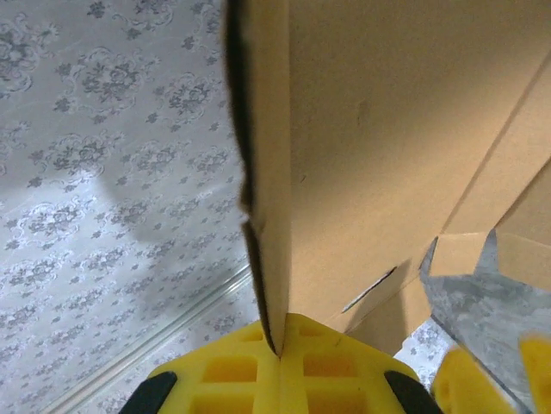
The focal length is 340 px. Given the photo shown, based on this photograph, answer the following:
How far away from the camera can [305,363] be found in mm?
70

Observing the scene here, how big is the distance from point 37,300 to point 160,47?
1.200 feet

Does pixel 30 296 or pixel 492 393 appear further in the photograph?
pixel 30 296

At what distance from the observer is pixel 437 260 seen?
0.303 meters

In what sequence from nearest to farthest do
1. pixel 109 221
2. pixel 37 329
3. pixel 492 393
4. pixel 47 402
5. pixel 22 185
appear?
1. pixel 492 393
2. pixel 22 185
3. pixel 109 221
4. pixel 37 329
5. pixel 47 402

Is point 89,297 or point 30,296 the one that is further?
point 89,297

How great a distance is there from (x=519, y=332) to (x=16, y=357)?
29.52 inches

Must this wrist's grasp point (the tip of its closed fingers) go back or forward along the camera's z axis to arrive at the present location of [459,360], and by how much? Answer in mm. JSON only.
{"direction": "forward", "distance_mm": 141}

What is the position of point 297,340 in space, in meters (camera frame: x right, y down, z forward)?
(0.005, 0.030, 0.077)

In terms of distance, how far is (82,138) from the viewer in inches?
12.88

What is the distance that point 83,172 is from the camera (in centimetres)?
35.3

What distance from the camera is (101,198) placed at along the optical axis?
392mm

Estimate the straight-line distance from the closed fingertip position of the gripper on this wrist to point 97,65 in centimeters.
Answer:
29.8

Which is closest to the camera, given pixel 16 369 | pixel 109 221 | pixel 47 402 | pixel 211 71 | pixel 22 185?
pixel 22 185

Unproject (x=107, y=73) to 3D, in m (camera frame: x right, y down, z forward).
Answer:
(-0.153, -0.120, 0.300)

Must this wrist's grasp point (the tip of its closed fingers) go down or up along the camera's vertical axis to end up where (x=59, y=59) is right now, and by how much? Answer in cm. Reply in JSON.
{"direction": "up", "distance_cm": 15.5}

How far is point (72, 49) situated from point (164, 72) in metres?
0.084

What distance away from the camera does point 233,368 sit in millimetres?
73

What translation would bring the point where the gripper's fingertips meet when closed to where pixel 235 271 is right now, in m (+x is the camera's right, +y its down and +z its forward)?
(-0.096, 0.111, 0.681)

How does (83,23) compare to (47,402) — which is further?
(47,402)

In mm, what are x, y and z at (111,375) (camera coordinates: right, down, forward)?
(-344, 349, 692)

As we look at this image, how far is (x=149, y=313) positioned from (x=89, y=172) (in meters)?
0.391

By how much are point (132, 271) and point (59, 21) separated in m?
0.373

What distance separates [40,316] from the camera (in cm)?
46.6

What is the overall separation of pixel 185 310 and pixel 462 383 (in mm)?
617

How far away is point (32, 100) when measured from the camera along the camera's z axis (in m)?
0.277

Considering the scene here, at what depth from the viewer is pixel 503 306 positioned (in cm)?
49.7
